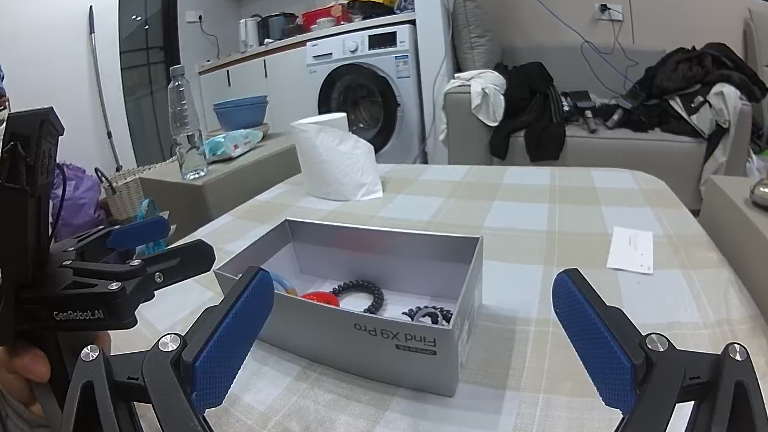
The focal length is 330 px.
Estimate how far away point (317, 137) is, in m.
0.505
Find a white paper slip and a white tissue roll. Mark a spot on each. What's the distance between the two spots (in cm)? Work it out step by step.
White paper slip: pixel (632, 245), depth ~ 29.2 cm
White tissue roll: pixel (337, 164), depth ~ 50.2 cm
Difference across the image ~ 35.8 cm
Depth difference = 50.2 - 29.2 = 21.0 cm
Total distance = sqrt(difference across the image**2 + depth difference**2) = sqrt(35.8**2 + 21.0**2) = 41.5 cm
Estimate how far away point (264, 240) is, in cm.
26.4
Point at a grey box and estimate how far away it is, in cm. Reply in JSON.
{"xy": [415, 266], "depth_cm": 25.2}
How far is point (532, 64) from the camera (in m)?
1.399
